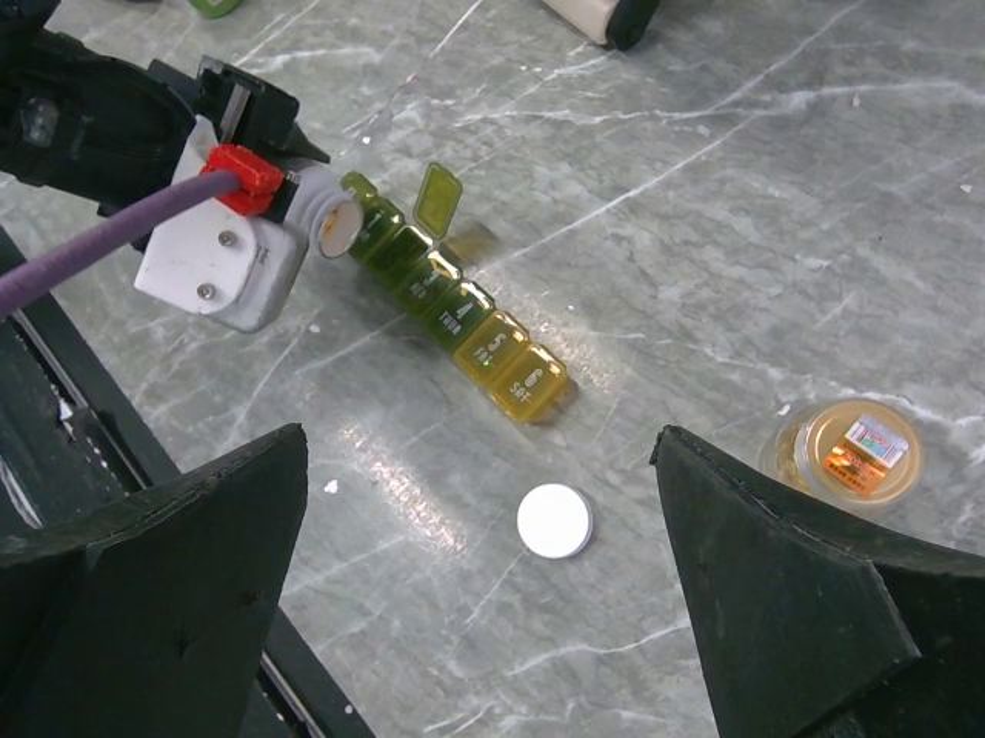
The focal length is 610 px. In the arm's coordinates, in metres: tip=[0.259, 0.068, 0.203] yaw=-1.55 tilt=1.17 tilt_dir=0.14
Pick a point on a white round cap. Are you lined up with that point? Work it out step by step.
White round cap: at (556, 514)
Spot straight below the gripper: (593, 494)
Gap right in the image ~ -0.018 m
Gap up in the image ~ -0.011 m
Image right, in the arm's axes = (cos(yaw), sin(yaw)) = (cos(-1.55), sin(-1.55)) = (0.021, -1.000)
Image up, in the arm's axes = (-sin(yaw), cos(yaw)) = (1.000, 0.021)
Move = gap right * image right + gap up * image up = -0.018 * (0.021, -1.000) + (-0.011) * (1.000, 0.021) = (-0.011, 0.018) m
Target = tip + move = (0.259, 0.068) + (-0.011, 0.018) = (0.248, 0.086) m
Distance to move = sqrt((-0.011)**2 + 0.018**2) = 0.021 m
Lined up (within 0.02 m)? 0.021 >= 0.02, so no
